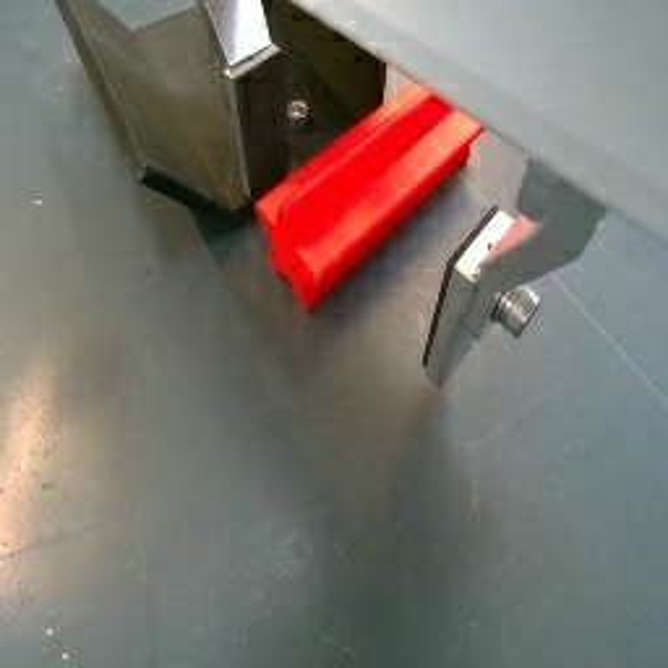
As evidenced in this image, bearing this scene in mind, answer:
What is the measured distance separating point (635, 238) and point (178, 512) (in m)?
0.199

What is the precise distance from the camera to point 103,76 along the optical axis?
150 mm

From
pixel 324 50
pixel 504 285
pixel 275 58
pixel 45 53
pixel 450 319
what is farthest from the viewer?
pixel 45 53

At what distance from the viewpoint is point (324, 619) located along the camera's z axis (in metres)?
0.114

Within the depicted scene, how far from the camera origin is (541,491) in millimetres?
129

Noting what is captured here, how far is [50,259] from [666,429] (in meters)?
0.234

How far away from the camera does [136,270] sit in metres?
0.161

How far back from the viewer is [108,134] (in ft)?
0.632

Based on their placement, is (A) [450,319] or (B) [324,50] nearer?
(A) [450,319]

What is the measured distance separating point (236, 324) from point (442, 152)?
9.5cm

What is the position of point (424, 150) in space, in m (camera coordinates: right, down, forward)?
(0.038, -0.054, 0.160)

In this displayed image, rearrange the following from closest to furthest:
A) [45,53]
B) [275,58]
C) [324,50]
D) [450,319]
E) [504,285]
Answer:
1. [504,285]
2. [450,319]
3. [275,58]
4. [324,50]
5. [45,53]

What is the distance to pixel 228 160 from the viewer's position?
17.7 cm

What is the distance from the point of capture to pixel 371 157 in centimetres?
14.9

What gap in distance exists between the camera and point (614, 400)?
5.63 inches

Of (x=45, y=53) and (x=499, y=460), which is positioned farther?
(x=45, y=53)

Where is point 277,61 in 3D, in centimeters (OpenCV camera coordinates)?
(-1.8, -7.8, 15.4)

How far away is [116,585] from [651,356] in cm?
19.1

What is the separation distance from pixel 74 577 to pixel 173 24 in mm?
206

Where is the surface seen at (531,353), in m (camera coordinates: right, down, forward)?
(0.076, 0.005, 0.150)

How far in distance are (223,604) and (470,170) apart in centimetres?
16.7

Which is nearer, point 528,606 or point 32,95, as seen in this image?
point 528,606

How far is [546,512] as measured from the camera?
0.416 feet
